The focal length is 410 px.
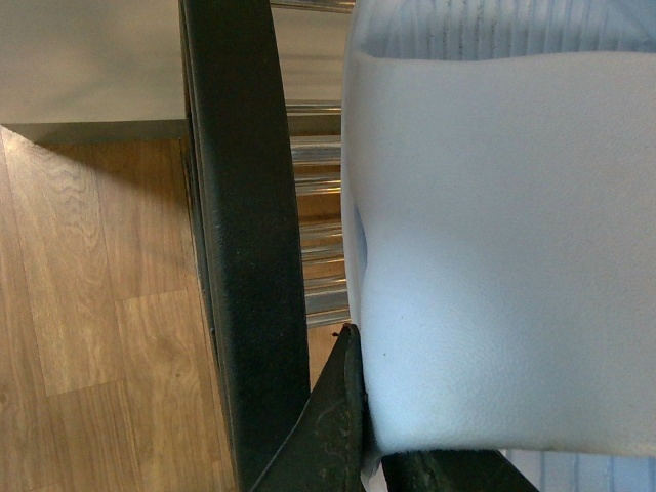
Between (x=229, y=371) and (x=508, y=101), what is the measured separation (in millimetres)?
77

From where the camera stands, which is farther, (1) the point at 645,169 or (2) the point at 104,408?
(2) the point at 104,408

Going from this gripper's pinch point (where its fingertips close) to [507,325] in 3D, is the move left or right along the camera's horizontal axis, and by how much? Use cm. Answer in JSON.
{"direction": "right", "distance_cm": 1.9}

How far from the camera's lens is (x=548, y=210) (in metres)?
0.069

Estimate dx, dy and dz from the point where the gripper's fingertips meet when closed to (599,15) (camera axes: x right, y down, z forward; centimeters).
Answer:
(7.1, -9.1, 1.8)

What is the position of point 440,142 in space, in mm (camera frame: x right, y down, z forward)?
(21, -21, 78)

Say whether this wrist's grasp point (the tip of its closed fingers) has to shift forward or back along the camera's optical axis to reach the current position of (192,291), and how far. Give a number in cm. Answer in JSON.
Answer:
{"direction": "forward", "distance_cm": 53.1}

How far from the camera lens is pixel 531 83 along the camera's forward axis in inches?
3.11

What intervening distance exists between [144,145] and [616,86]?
2.022ft

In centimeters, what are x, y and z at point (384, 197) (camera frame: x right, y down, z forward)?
(1.1, -1.1, 8.0)

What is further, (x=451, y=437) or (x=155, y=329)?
(x=155, y=329)

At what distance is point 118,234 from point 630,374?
63.6 cm

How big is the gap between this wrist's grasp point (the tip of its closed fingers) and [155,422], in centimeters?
64.7

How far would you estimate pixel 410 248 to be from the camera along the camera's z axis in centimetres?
7.3

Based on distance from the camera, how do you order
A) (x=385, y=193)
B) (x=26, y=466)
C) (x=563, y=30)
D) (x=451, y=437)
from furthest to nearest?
(x=26, y=466) > (x=563, y=30) > (x=385, y=193) > (x=451, y=437)

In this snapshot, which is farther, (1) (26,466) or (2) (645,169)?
(1) (26,466)

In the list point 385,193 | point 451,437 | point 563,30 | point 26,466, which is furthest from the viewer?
point 26,466

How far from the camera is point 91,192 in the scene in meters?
0.574

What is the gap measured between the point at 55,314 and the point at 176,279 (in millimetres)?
169

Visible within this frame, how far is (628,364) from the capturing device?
0.061 m

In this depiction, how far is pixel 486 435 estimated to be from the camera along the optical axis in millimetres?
61

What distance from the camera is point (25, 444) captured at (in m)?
0.575

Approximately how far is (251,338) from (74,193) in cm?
59.9

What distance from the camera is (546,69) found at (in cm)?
7.9

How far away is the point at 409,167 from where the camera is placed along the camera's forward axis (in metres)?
0.079

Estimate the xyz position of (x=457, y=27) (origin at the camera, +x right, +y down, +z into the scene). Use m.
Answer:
(0.038, -0.066, 0.120)
